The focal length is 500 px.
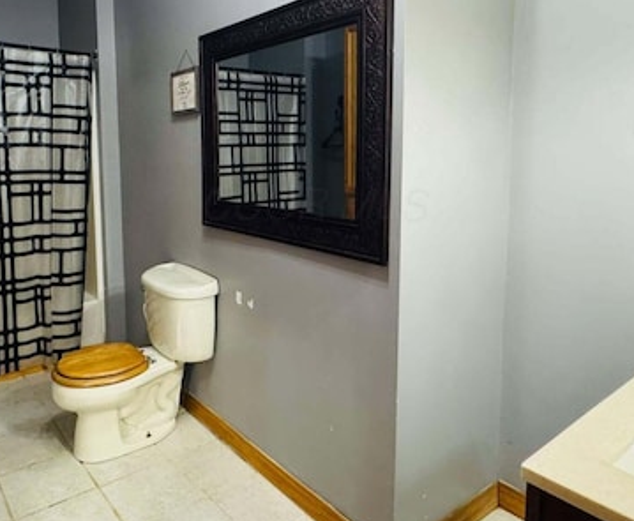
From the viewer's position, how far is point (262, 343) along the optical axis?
2085 millimetres

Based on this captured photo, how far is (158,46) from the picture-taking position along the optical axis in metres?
2.46

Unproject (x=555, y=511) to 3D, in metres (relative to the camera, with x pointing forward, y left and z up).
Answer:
(0.85, -0.38, -0.39)

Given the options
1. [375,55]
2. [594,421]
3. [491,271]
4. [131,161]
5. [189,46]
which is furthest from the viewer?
[131,161]

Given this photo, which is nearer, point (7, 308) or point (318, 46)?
point (318, 46)

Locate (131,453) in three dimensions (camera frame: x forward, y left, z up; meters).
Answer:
(2.34, 0.82, -0.84)

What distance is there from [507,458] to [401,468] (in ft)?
1.86

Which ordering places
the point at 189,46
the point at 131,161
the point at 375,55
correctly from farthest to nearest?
1. the point at 131,161
2. the point at 189,46
3. the point at 375,55

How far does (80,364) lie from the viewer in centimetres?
221

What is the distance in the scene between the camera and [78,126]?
2.89 meters

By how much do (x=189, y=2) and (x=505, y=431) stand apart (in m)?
2.22

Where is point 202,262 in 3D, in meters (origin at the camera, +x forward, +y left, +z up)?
(2.40, 0.55, 0.00)

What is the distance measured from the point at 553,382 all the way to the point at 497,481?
481 millimetres

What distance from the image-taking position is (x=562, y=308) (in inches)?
66.7

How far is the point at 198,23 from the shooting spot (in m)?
2.13

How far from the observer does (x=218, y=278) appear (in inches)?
90.8

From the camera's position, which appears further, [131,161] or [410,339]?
[131,161]

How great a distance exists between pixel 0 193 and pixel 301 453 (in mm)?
2197

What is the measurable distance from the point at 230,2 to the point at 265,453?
1.85m

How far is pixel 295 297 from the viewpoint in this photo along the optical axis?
1871 mm

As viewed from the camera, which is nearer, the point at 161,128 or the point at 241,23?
the point at 241,23

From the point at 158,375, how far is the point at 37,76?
1.81 metres

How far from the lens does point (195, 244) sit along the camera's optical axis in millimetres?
2427
